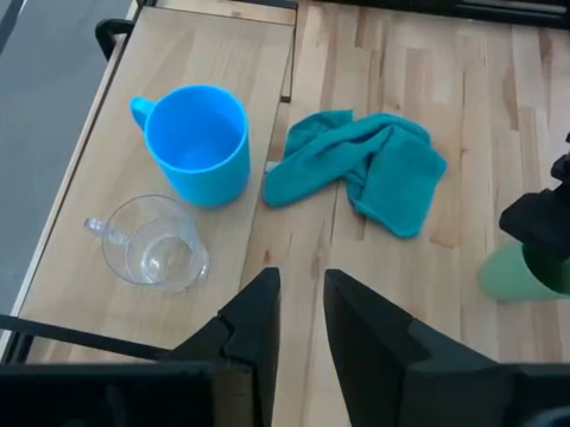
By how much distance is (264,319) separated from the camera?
7.4 cm

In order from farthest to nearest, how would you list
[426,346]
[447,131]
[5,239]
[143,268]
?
[5,239]
[447,131]
[143,268]
[426,346]

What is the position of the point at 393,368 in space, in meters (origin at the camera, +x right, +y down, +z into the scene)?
(0.017, 0.024, 0.060)

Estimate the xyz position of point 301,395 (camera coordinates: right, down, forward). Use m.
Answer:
(0.020, 0.232, 0.486)

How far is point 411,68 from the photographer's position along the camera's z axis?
651 mm

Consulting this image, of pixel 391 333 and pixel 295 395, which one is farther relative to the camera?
pixel 295 395

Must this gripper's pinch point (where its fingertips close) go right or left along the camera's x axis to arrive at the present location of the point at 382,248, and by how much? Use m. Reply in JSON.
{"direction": "right", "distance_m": 0.135}

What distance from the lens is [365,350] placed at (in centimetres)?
7.3

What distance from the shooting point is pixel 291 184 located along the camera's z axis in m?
0.560

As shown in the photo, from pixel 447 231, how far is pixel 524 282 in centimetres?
13.5

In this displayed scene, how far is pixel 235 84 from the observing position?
48.4cm

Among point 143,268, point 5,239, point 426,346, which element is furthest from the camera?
point 5,239

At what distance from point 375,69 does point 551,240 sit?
0.402 meters

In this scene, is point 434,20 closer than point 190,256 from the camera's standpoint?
No

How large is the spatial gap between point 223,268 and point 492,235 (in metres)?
0.384

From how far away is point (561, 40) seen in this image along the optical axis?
687 millimetres

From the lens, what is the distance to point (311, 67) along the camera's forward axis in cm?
64.7

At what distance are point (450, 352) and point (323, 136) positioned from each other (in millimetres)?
527

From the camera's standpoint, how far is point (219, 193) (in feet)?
1.197

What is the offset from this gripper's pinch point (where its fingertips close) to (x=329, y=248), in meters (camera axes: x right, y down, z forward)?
(0.058, 0.030, 0.449)

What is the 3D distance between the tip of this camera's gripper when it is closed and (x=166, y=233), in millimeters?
309

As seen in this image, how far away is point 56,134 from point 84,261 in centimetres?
142.4

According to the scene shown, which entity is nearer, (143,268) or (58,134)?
(143,268)

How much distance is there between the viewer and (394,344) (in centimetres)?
6.4

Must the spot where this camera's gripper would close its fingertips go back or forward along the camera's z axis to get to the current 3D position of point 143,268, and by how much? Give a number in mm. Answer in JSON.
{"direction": "forward", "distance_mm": 264}

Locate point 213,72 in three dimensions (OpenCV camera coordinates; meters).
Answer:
(-0.093, -0.181, 0.491)

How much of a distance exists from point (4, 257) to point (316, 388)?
1.370 m
